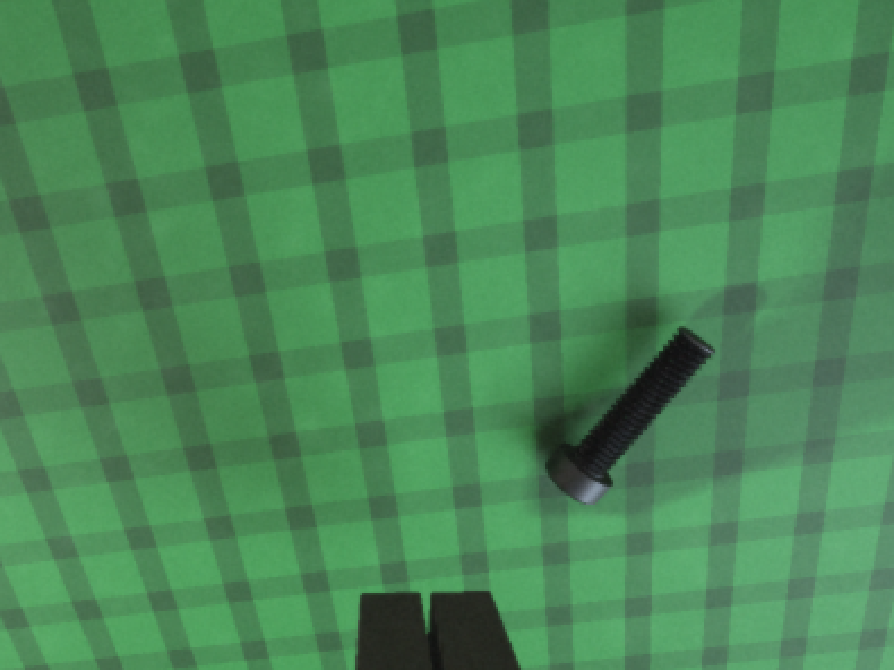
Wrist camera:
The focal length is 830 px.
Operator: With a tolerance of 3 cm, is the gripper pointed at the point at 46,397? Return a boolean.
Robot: false
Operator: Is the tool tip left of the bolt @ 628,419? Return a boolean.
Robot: true
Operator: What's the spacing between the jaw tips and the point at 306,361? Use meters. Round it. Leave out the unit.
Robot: 0.03
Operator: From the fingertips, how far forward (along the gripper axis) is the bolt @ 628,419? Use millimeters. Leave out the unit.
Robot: 10
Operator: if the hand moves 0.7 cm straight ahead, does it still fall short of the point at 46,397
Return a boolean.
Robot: true
